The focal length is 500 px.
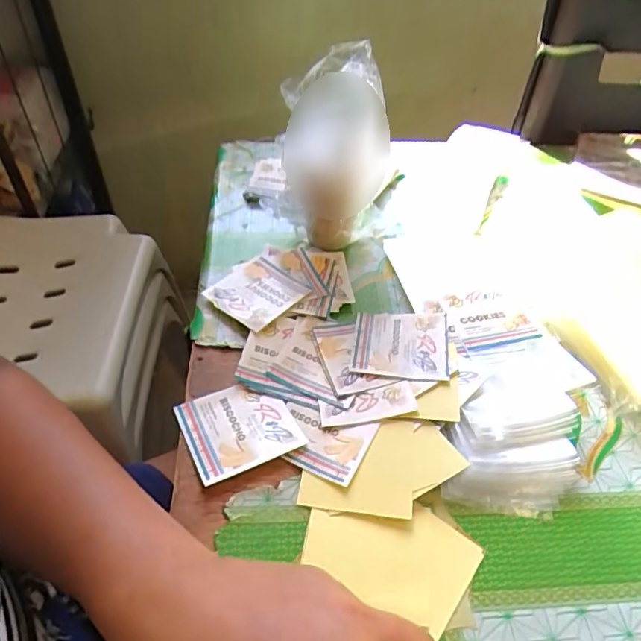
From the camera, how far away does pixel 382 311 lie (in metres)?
0.444

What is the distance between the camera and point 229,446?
34.0cm

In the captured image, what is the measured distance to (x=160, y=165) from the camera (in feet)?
3.592

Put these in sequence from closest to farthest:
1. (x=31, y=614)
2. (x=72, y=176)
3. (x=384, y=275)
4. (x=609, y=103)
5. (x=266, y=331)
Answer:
1. (x=31, y=614)
2. (x=266, y=331)
3. (x=384, y=275)
4. (x=609, y=103)
5. (x=72, y=176)

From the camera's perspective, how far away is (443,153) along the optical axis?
61.1cm

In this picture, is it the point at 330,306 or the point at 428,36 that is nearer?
the point at 330,306

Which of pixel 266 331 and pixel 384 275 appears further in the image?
pixel 384 275

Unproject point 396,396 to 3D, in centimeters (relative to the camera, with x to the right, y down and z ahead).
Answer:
(5.7, 5.6, 37.0)

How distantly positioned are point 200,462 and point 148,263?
0.385m

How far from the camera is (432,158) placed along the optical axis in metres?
0.609

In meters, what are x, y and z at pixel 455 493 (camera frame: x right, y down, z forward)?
(0.088, 0.113, 0.327)

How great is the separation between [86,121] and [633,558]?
39.79 inches

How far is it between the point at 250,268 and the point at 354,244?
11.5cm

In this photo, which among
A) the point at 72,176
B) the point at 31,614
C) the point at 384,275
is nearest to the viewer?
the point at 31,614

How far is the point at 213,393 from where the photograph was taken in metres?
0.368

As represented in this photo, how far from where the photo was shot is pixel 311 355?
1.316ft

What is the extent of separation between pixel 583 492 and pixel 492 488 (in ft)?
0.215

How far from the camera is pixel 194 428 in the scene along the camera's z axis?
13.73 inches

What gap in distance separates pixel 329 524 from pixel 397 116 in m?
0.890

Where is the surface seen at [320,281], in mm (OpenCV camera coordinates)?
(0, -36, 454)

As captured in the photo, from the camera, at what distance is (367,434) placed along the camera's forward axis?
35.1 centimetres

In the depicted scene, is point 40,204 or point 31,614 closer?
point 31,614

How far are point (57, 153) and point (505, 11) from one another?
2.638ft
